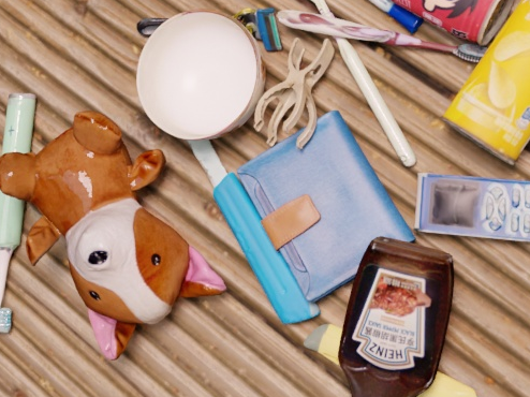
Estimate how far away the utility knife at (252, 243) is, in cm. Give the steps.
Edges: (191, 140), (304, 321)
True span parallel to the image plane ≈ 18.5 cm
Span in the image = √((304 - 191)² + (321 - 140)²) = 213 px
Focal length ≈ 980 px
Depth = focal length × true span / span in the image = 980 × 18.5 / 213 = 85.1 cm
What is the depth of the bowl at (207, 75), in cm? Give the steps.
Edges: (200, 10), (200, 140)
True span parallel to the image plane ≈ 11.3 cm
Span in the image = 140 - 10 = 130 px
Depth = focal length × true span / span in the image = 980 × 11.3 / 130 = 85.2 cm
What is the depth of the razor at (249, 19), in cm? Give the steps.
Edges: (137, 30), (279, 30)
True span parallel to the image plane ≈ 12.9 cm
Span in the image = 279 - 137 = 142 px
Depth = focal length × true span / span in the image = 980 × 12.9 / 142 = 89.0 cm
